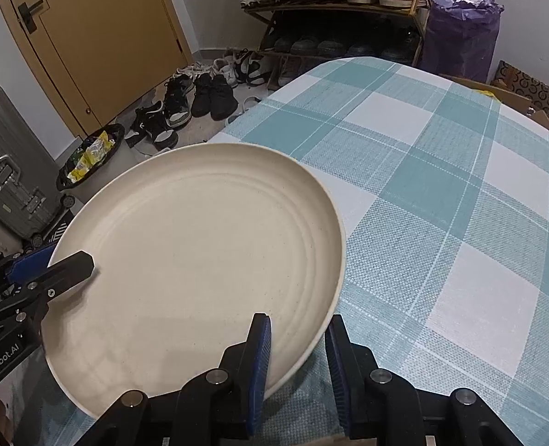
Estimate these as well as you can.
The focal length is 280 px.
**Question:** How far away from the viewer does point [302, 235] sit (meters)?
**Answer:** Close to 0.160 m.

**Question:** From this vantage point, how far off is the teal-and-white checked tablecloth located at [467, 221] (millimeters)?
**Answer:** Around 179 mm.

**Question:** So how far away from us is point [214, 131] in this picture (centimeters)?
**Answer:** Roughly 107.4 cm from the viewpoint.

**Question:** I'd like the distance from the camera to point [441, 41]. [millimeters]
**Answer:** It's about 522 mm away.

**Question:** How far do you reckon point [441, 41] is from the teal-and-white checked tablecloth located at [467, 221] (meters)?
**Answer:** About 0.647 m, straight-line.

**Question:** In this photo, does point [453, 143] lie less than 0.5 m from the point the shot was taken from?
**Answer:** Yep

